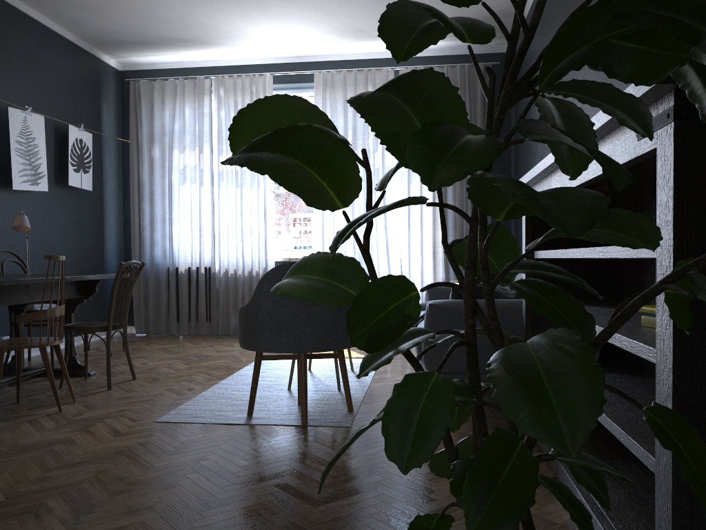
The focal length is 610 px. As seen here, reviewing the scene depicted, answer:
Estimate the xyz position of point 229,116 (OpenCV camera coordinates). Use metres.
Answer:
(-1.32, -1.68, 6.52)

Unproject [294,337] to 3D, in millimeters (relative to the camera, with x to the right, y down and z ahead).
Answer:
(-289, 309, 2995)

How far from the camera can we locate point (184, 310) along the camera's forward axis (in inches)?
262

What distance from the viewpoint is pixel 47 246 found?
5546mm

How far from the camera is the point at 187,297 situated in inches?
262

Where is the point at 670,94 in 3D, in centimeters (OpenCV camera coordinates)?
(61, -34, 117)

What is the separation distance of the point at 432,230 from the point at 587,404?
228 inches

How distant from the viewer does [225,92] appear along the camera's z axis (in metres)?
6.49

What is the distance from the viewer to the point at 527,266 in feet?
2.92

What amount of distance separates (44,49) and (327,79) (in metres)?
2.66

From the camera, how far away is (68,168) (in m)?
5.87

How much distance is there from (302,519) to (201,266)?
4.97 meters

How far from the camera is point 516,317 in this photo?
3.05 metres

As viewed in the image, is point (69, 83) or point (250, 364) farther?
point (69, 83)

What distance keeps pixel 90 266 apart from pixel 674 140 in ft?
19.9

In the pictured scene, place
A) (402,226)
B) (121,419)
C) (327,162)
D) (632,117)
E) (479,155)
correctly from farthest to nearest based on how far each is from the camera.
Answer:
1. (402,226)
2. (121,419)
3. (632,117)
4. (327,162)
5. (479,155)

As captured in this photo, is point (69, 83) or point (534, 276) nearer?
point (534, 276)

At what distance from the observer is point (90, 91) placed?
6.26 m

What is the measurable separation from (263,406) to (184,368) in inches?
58.1

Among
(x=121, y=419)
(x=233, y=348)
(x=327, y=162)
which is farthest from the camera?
(x=233, y=348)

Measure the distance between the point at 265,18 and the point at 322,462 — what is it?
4.41m

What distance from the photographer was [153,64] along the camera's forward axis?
6.78 meters
